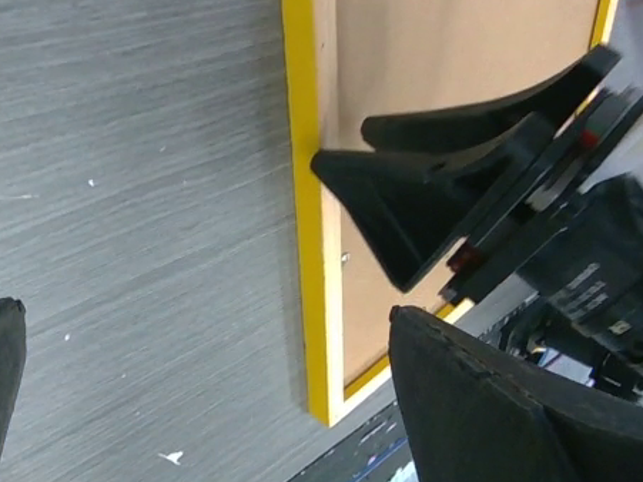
**Who's closer to the camera, the point at [469, 143] or the point at [599, 325]?**
The point at [599, 325] is in front.

**Compared with the point at [407, 177], is the point at [543, 434] closer to the camera?**
Yes.

**Distance of the point at [270, 258] from the lens? Report lengths in centimeters.**
35.0 centimeters.

**Give the depth of the point at [194, 305] relative to the camera. Report lengths in centimeters.**
Its depth is about 31.8 centimeters.

**distance camera the point at [553, 7]
Report lengths in centimeters.**
47.4 centimeters from the camera.

